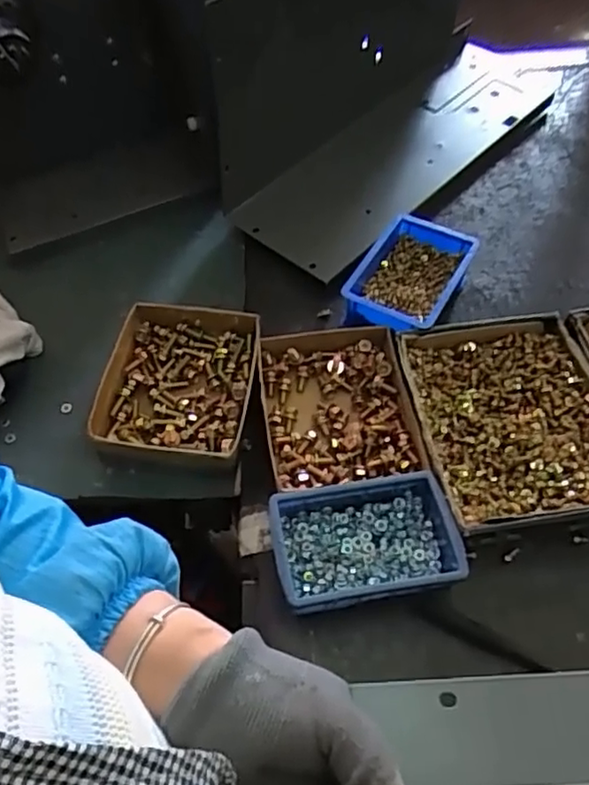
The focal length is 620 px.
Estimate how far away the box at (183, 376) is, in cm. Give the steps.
Opposite edges: (186, 306), (160, 462)
Real size ≈ 15.6 cm
Apparent size = √((186 - 160)² + (462 - 306)²) = 158 px
Depth = focal length × real size / apparent size = 620 × 15.6 / 158 = 61.2 cm
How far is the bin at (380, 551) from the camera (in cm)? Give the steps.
Opposite edges: (274, 557), (454, 520)
Real size ≈ 15.1 cm
Apparent size = √((454 - 274)² + (557 - 520)²) = 184 px
Depth = focal length × real size / apparent size = 620 × 15.1 / 184 = 50.9 cm
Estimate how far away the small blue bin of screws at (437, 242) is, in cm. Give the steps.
Opposite edges: (439, 225), (373, 325)
Real size ≈ 12.8 cm
Apparent size = √((439 - 373)² + (325 - 225)²) = 120 px
Depth = focal length × real size / apparent size = 620 × 12.8 / 120 = 66.1 cm
